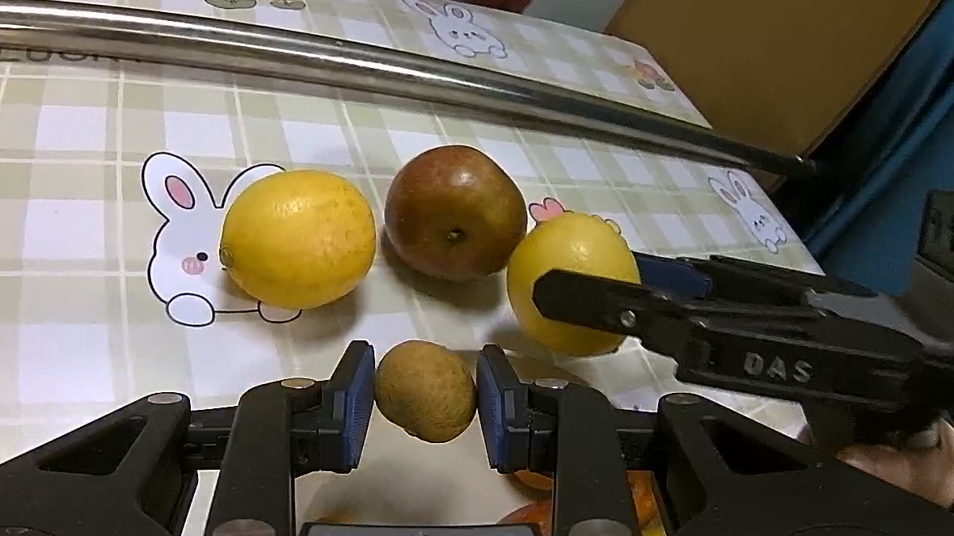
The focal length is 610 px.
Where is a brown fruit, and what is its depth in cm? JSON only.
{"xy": [453, 213], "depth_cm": 26.5}
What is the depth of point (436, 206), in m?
0.265
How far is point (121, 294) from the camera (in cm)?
21.7
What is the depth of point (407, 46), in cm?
44.6
